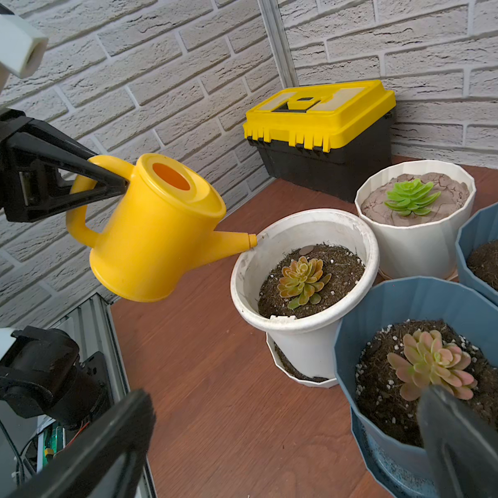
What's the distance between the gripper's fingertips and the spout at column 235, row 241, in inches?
Roughly 10.1 inches.

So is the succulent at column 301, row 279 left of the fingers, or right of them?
The succulent at column 301, row 279? right.

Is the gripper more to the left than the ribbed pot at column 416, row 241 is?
yes

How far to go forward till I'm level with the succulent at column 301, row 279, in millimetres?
Close to 213 millimetres.

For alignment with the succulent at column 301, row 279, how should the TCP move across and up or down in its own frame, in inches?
It's 0.5 inches right and 3.6 inches down in the gripper's frame.

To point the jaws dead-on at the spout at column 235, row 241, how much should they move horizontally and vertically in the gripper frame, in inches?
Aligning the claw with the spout at column 235, row 241 in gripper coordinates takes 2.6 inches left and 2.4 inches down.

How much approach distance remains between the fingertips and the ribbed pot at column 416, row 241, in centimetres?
Roughly 23.5 centimetres.

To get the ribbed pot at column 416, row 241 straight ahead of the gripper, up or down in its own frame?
Go down.

